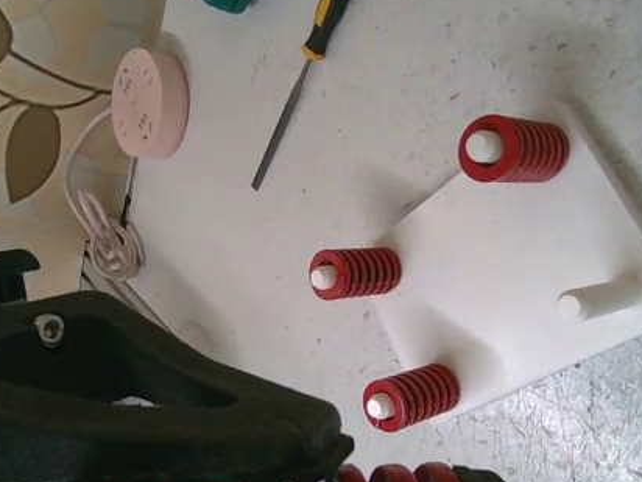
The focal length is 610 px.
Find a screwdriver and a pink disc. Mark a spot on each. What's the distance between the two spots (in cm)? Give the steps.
Screwdriver: pixel (307, 67), depth ≈ 42.9 cm
Pink disc: pixel (151, 99), depth ≈ 54.7 cm
Difference in the image plane ≈ 13.5 cm
Depth difference = 54.7 - 42.9 = 11.8 cm
Straight-line distance = sqrt(difference in the image plane^2 + depth difference^2) = sqrt(13.5^2 + 11.8^2) = 17.9 cm
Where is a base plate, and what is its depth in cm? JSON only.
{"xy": [557, 239], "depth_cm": 30.9}
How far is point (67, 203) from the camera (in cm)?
69.1
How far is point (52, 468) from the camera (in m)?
0.093
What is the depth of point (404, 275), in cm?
38.1
